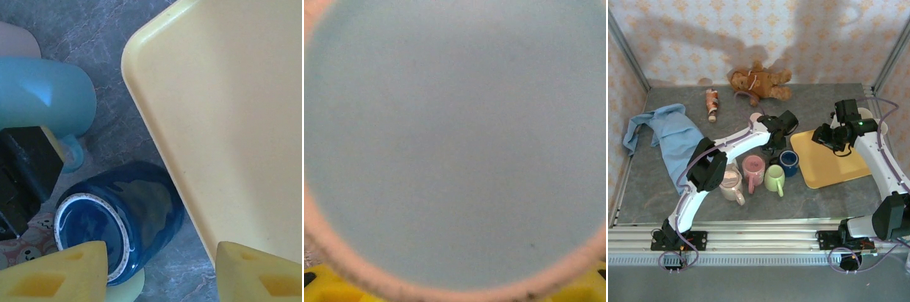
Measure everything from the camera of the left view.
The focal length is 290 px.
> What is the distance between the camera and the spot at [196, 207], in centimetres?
26.3 cm
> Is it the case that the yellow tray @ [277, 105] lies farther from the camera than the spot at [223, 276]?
yes
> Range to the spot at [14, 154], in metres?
0.203 m
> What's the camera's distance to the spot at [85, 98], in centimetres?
28.2 cm
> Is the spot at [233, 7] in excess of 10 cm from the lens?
yes
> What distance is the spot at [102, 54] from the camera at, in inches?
11.5 in
